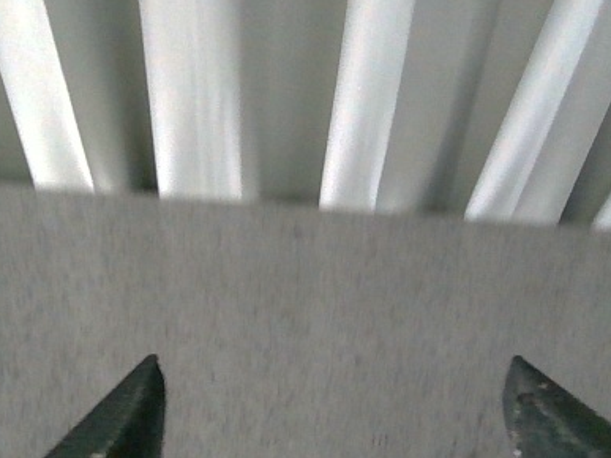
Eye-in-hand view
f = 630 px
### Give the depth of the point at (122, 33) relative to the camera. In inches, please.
19.9

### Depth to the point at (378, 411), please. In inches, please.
16.5

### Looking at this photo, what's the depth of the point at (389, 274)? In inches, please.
20.6

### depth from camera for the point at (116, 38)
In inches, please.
19.9

